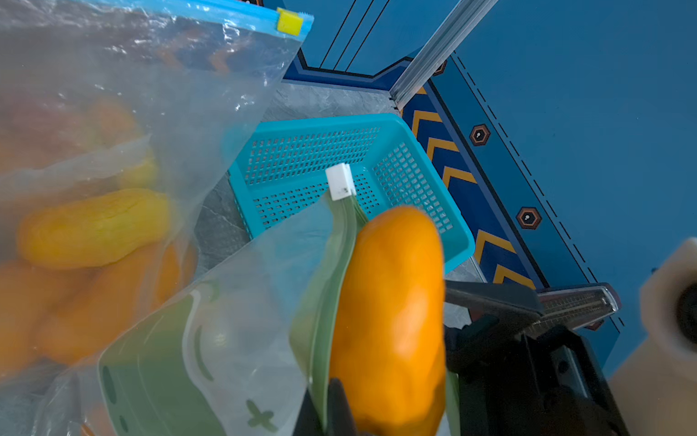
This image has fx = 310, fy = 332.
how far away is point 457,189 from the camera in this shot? 77.1 centimeters
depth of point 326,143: 48.1 centimeters
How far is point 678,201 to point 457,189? 35.9 centimeters
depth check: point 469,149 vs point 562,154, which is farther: Point 469,149
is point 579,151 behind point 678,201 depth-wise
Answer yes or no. Yes
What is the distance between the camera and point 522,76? 63.4 centimeters
